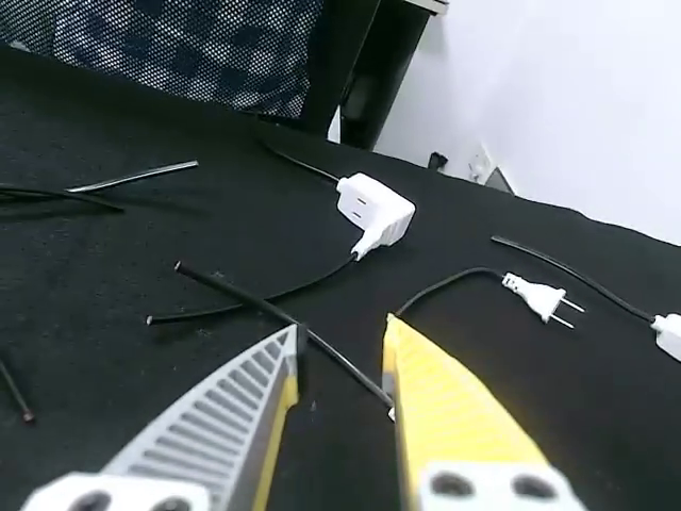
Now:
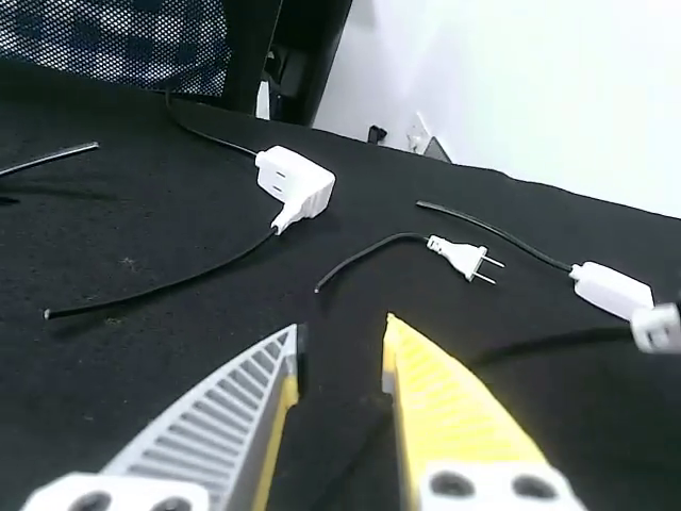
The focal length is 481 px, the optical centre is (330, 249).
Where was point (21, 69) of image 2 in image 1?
[127, 87]
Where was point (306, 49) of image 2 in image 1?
[374, 75]
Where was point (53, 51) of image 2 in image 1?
[154, 73]
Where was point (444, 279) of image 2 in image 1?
[519, 319]
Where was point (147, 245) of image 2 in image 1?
[235, 261]
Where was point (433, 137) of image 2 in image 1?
[496, 168]
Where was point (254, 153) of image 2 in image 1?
[337, 179]
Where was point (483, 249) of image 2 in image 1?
[562, 291]
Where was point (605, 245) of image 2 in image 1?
out of view
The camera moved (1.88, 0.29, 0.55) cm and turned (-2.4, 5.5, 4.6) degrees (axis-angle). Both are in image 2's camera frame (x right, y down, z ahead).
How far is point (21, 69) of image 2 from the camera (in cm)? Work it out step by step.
Same point in image 1: (127, 87)
Lens distortion: small
Without the rotation = (127, 87) rotated by (2.4, -5.5, -4.6) degrees = (52, 76)
Shift in x = 52 - 21 = 31 px
Pixels from centre = 52 - 330 = -278 px
Depth = (focal length · move right - pixels from centre · move ahead) / shift = (481 · 1.88 - (-278) · 0.55) / 31 = (904.28 - (-152.9)) / 31 = 1057.18 / 31 = 34.1 cm
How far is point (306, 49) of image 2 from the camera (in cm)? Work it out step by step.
Same point in image 1: (374, 75)
Lens distortion: small
Without the rotation = (374, 75) rotated by (2.4, -5.5, -4.6) degrees = (313, 51)
Shift in x = 313 - 306 = 7 px, too small to triangulate
Estimated depth ≈ 148.8 cm
